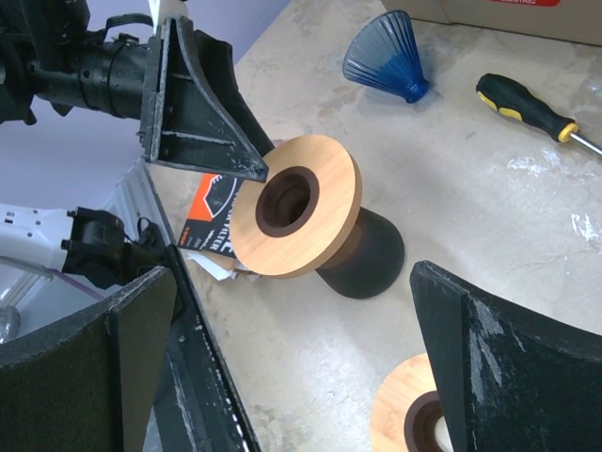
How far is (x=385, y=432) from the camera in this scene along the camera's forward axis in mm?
325

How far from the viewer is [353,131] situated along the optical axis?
51.3 centimetres

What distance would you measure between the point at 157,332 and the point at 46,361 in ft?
0.18

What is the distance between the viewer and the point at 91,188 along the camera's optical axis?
80.0cm

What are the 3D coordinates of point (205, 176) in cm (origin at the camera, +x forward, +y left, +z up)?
(56.0, 13.1, 6.8)

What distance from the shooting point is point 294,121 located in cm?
58.5

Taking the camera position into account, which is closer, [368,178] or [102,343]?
[102,343]

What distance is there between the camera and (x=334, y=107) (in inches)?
21.60

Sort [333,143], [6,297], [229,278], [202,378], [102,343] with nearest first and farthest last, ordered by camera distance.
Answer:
[102,343] < [333,143] < [202,378] < [229,278] < [6,297]

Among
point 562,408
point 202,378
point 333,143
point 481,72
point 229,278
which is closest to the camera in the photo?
point 562,408

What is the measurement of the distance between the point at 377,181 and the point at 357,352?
18.7 centimetres

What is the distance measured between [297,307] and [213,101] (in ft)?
0.83

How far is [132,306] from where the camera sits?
0.11 metres

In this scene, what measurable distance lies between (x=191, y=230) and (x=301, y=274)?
0.922 feet

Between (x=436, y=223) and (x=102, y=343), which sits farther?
(x=436, y=223)

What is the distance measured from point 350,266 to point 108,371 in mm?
290

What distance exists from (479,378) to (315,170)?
0.775 feet

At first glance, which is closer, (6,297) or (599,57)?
(599,57)

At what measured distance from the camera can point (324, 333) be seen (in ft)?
1.39

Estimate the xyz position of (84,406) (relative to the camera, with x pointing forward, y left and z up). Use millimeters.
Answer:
(84, 46, -38)

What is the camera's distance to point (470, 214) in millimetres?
384

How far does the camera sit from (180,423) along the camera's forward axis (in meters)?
0.47

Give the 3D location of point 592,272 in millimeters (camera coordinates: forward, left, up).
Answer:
(311, -220, -35)
